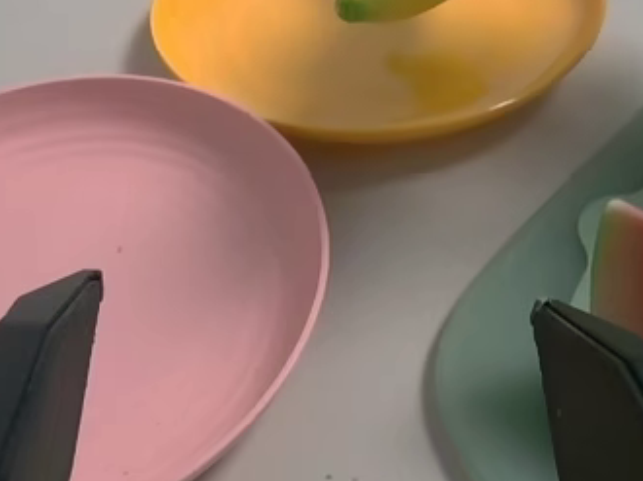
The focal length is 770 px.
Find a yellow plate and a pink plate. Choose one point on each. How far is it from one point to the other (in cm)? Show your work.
Yellow plate: pixel (248, 30), depth ≈ 36.8 cm
Pink plate: pixel (141, 180), depth ≈ 31.1 cm
Difference in the image plane ≈ 9.0 cm
Depth difference = 36.8 - 31.1 = 5.7 cm
Distance = sqrt(difference in the image plane^2 + depth difference^2) = sqrt(9.0^2 + 5.7^2) = 10.7 cm
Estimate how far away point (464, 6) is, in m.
0.36
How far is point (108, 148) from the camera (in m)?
0.32
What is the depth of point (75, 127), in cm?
32.2
